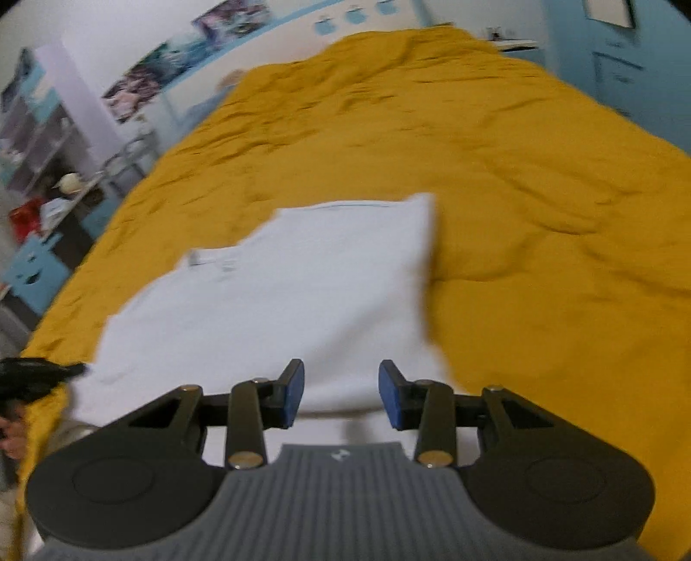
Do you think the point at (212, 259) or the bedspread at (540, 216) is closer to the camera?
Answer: The bedspread.
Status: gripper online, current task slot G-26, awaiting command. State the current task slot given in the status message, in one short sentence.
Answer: The current task slot is G-26.
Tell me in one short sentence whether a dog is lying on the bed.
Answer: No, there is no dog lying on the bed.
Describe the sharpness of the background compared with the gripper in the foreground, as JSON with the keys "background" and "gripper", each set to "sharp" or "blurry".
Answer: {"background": "blurry", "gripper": "sharp"}
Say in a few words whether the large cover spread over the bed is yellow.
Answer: Yes, it's yellow.
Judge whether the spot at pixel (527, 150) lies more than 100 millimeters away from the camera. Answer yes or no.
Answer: Yes.
